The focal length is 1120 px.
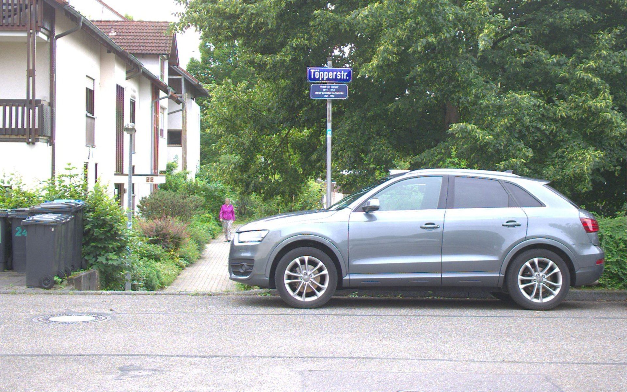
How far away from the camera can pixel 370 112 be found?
1841 centimetres

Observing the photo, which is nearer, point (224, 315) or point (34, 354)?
point (34, 354)

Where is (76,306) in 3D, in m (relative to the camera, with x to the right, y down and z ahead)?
(-2.68, 1.30, 12.77)

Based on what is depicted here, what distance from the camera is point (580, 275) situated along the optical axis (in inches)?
493

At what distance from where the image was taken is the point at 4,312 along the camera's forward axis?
12.0 metres

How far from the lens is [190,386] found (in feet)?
26.0

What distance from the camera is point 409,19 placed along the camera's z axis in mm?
14646

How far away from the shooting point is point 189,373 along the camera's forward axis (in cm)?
838

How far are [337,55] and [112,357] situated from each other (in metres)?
8.71

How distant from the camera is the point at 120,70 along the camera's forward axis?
38587mm

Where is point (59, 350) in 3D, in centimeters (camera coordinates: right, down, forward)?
(-212, 132, 941)

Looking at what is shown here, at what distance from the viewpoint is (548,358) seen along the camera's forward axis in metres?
9.22

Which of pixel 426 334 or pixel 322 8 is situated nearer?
pixel 426 334

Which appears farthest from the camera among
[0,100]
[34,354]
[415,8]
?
[0,100]

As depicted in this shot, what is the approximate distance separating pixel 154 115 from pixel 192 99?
10095mm

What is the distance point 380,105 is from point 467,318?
734cm

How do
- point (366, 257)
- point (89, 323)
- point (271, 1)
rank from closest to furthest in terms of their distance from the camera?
point (89, 323)
point (366, 257)
point (271, 1)

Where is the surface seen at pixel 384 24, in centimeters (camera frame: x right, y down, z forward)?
(100, -228, 1536)

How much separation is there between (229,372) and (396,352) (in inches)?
66.0

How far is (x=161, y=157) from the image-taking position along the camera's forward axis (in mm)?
50102

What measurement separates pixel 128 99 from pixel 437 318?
97.1 ft

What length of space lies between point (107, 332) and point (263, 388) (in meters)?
3.10

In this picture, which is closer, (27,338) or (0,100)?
(27,338)
